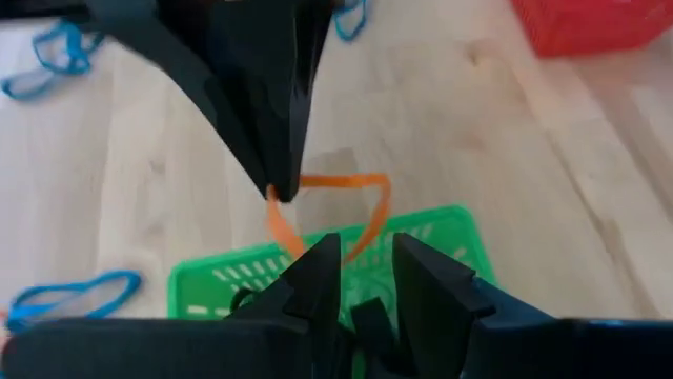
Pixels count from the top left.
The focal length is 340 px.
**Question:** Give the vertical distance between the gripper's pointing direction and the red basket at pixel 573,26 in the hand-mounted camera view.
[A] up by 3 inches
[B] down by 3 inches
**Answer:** A

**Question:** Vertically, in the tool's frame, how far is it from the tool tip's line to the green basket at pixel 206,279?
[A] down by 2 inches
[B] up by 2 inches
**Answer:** A

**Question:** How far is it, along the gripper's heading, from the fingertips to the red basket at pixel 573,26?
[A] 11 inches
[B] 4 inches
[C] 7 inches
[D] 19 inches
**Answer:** C

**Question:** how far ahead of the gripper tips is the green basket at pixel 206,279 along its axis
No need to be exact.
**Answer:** 2 inches

